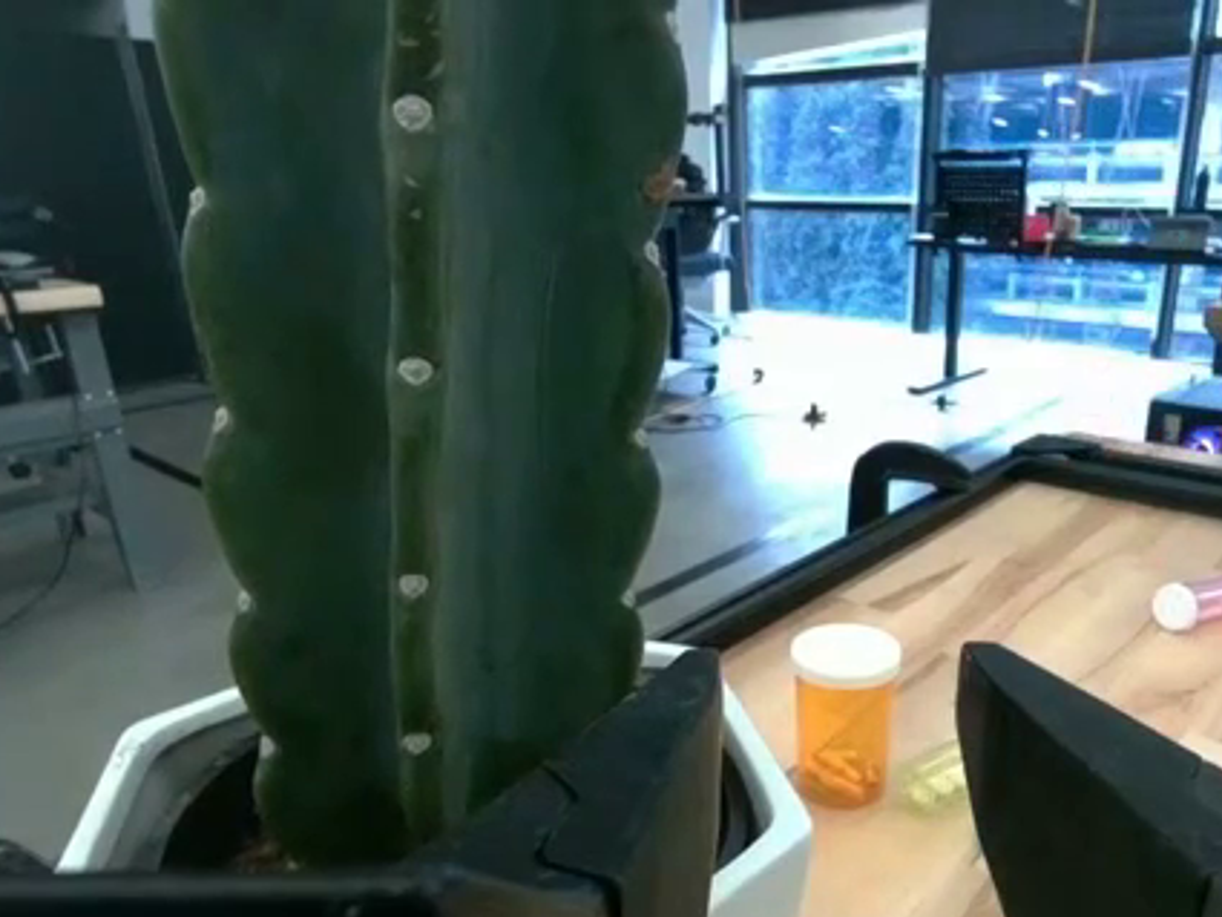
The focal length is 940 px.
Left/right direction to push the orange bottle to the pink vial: right.
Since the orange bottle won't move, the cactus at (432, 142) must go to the right in the image to meet it.
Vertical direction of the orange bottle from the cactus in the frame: down
